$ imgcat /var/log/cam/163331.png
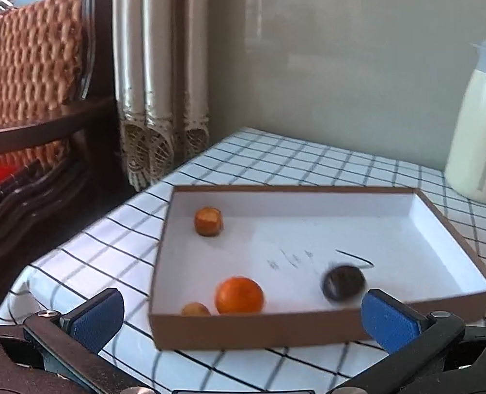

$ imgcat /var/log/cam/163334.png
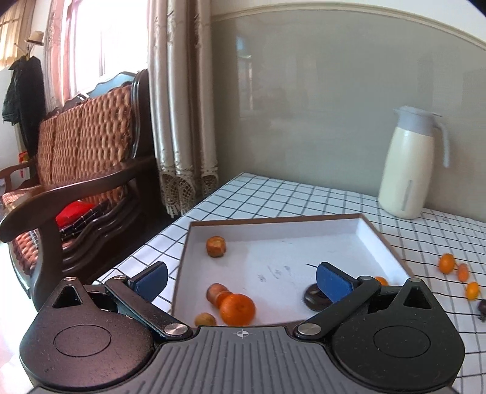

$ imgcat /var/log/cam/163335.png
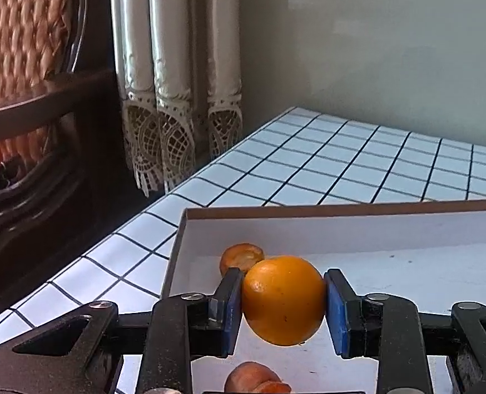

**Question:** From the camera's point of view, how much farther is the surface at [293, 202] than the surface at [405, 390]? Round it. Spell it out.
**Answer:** thirty-four centimetres

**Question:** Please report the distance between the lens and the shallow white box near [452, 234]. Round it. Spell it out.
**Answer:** thirty-one centimetres

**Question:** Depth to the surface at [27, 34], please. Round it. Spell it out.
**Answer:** sixty-eight centimetres

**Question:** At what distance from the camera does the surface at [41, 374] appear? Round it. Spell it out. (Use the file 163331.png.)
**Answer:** six centimetres

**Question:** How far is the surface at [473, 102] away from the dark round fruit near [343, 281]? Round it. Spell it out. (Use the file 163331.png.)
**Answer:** thirty-nine centimetres

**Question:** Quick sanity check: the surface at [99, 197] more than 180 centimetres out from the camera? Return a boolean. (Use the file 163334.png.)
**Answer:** false

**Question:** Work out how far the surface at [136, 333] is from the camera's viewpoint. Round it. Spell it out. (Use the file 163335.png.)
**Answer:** ten centimetres

